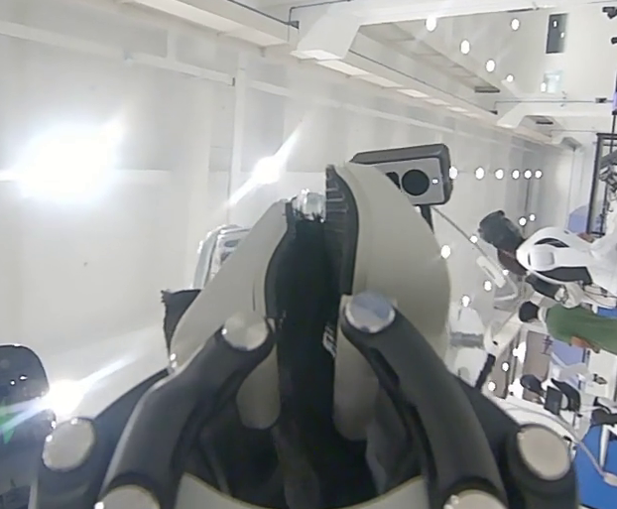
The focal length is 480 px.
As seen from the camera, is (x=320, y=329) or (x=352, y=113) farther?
(x=352, y=113)

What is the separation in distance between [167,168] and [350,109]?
2433mm

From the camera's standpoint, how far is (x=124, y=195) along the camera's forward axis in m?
3.548

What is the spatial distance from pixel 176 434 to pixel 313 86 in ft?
16.468

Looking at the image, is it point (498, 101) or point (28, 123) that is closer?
point (28, 123)

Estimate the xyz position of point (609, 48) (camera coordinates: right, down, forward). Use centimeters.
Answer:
(383.2, -258.9, 574.0)

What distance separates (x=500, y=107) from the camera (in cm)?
683.3

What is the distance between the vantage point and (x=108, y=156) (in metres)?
3.385

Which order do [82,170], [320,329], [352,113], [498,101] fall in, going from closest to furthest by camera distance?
[320,329] < [82,170] < [352,113] < [498,101]

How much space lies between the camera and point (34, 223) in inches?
122.14

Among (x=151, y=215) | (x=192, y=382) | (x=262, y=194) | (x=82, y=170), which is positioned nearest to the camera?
(x=192, y=382)

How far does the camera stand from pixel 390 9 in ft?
13.429

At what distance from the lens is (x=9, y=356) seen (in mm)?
758

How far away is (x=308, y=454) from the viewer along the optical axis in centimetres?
11.0

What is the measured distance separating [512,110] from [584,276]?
515.2 centimetres

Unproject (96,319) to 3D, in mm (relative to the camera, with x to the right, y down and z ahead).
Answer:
(-1582, 497, 3615)

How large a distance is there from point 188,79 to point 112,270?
1641mm

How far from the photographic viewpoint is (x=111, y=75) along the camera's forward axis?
325.0 cm

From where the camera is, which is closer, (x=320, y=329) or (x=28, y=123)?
(x=320, y=329)

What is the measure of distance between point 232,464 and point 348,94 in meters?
5.454

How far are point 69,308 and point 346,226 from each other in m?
3.764

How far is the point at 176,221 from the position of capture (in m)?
3.938

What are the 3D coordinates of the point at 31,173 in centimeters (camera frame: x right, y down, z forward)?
(-180.3, -53.1, 299.1)
